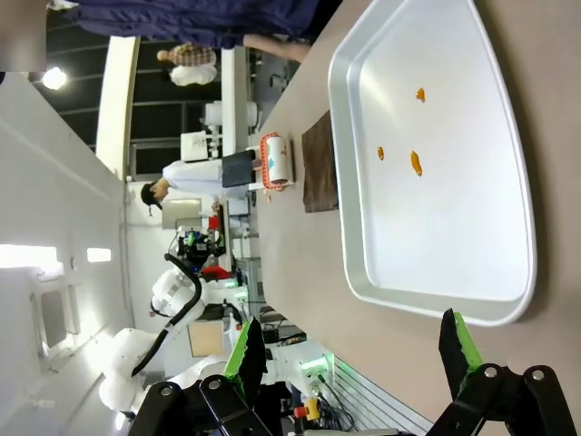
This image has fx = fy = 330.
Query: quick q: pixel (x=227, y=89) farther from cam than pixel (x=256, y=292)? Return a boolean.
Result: false
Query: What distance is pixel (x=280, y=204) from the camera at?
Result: Estimated at 0.88 m.
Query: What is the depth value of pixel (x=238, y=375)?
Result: 0.09 m from the camera.
